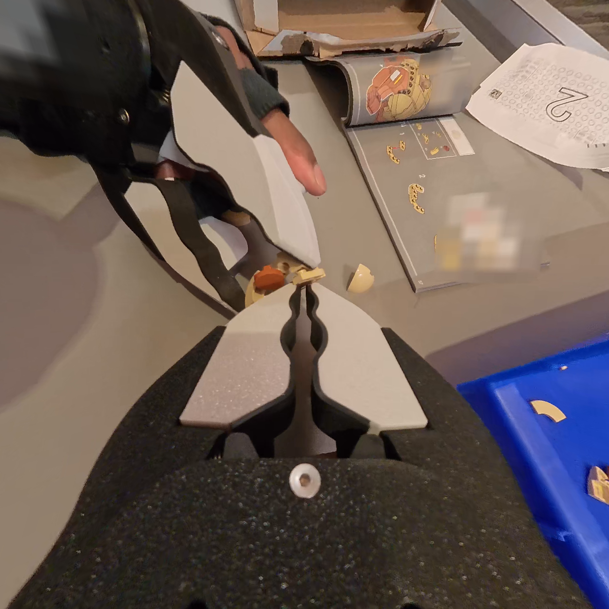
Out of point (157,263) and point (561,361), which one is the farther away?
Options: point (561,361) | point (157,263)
point (157,263)
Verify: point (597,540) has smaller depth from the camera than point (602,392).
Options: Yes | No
Yes
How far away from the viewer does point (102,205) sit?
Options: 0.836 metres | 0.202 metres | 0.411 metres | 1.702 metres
0.202 metres
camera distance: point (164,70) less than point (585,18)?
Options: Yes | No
Yes
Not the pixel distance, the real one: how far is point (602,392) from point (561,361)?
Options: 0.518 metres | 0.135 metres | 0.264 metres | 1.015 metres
0.135 metres
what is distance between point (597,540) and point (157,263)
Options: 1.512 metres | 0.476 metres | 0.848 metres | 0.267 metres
0.267 metres
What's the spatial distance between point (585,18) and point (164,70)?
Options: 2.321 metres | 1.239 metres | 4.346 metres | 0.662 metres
4.346 metres
